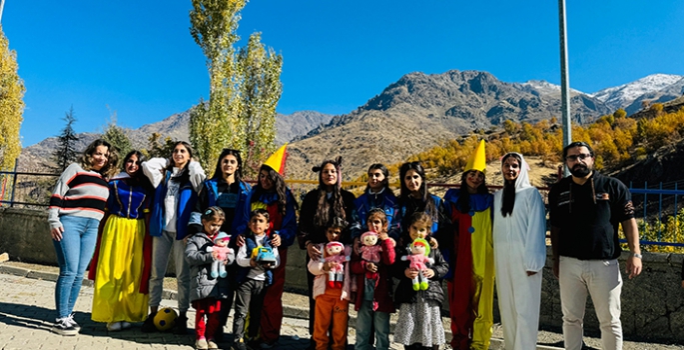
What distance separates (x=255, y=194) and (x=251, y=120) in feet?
47.6

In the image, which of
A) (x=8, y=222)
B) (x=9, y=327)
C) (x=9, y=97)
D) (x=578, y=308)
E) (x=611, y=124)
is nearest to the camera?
(x=578, y=308)

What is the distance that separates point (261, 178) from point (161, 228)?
1233 mm

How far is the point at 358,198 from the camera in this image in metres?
4.66

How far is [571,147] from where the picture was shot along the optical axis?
4086 mm

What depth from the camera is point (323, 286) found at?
4.25m

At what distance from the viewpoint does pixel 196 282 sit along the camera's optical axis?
4.38 meters

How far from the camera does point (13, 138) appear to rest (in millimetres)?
23438

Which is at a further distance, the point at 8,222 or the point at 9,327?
the point at 8,222

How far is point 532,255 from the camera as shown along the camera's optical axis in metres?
4.04

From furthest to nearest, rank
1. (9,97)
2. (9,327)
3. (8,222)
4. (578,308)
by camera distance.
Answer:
(9,97) > (8,222) > (9,327) > (578,308)

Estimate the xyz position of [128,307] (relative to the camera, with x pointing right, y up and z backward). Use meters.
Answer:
(-2.41, -1.49, -4.83)

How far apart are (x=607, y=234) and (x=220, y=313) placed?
3.80 metres

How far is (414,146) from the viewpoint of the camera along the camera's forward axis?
6481 centimetres

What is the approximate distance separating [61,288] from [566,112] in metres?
7.09

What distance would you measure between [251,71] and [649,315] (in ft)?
55.8

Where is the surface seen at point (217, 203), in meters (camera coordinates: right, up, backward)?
(-1.40, -0.32, -4.80)

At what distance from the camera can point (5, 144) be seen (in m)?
23.0

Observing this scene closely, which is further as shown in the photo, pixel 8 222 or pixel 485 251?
pixel 8 222

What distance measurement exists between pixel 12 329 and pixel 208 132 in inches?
483

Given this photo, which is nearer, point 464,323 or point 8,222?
point 464,323

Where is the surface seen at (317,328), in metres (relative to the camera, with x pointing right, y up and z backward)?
(-0.25, -1.54, -4.30)

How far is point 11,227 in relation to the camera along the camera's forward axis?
9.56 meters
